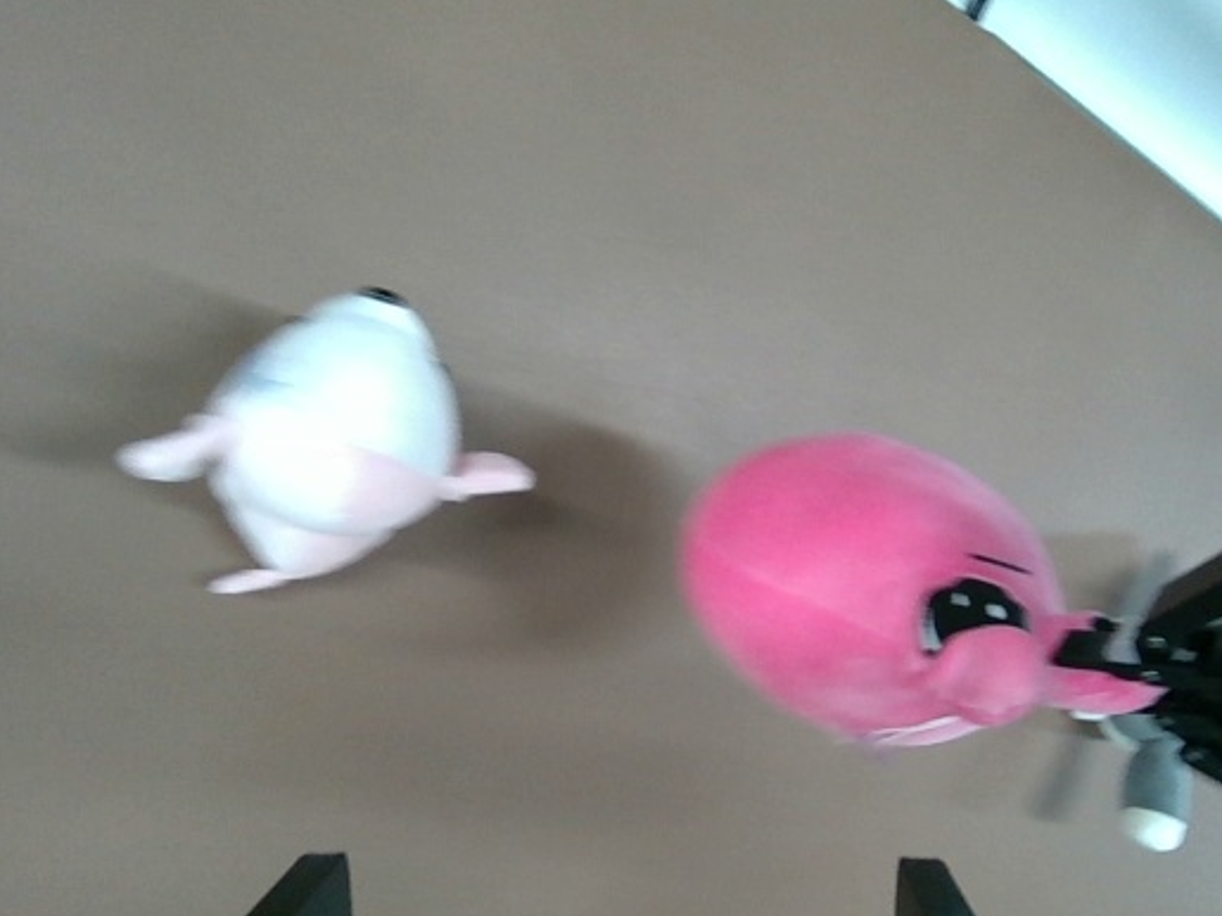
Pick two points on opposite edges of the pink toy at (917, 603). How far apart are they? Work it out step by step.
True size ≈ 14.2 cm
Edge pixels: (786, 706), (1024, 521)
Apparent size = √((1024 − 786)² + (706 − 521)²) = 301 px
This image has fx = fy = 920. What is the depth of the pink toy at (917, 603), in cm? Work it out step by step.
Distance from the camera = focal length × true size / apparent size = 920 × 14.2 / 301 = 43.4 cm
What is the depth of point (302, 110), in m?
0.501
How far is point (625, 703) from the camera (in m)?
0.663
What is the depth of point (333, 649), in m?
0.563
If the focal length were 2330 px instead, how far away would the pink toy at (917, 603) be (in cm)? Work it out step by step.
Distance from the camera = focal length × true size / apparent size = 2330 × 14.2 / 301 = 109.9 cm
